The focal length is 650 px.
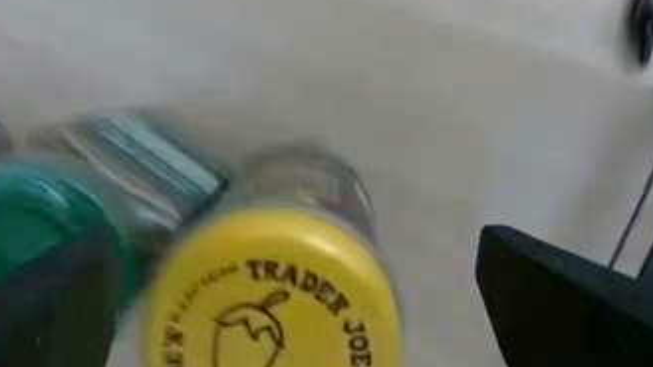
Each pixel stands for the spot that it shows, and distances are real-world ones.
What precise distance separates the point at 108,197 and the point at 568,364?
96mm

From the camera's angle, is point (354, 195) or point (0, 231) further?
point (354, 195)

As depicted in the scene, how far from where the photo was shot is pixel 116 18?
215mm

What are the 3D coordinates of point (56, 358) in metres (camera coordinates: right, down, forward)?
(-0.033, 0.021, 0.076)

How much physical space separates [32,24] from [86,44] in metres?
0.021

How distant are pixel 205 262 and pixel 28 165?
47 millimetres

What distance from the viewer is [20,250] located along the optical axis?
0.125m

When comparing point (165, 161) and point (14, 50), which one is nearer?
point (165, 161)

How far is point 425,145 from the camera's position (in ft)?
0.731

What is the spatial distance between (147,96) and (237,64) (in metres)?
0.034

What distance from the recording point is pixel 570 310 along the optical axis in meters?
0.086

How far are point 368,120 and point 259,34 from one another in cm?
4.7

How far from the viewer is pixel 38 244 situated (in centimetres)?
12.5

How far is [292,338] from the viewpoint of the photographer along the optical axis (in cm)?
11.7

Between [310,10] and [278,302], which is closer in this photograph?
[278,302]

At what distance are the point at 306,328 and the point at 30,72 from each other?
0.158m

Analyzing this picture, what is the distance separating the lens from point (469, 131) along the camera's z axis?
0.222 metres

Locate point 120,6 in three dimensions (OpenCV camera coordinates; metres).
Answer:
(-0.072, -0.062, 0.214)

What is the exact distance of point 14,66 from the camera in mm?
217

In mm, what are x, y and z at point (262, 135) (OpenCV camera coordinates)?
(-23, -17, 222)

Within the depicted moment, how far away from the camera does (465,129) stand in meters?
0.222

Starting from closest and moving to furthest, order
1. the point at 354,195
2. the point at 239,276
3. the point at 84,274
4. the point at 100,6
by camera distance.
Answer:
the point at 84,274, the point at 239,276, the point at 354,195, the point at 100,6

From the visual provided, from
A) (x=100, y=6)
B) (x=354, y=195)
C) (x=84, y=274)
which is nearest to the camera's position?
(x=84, y=274)
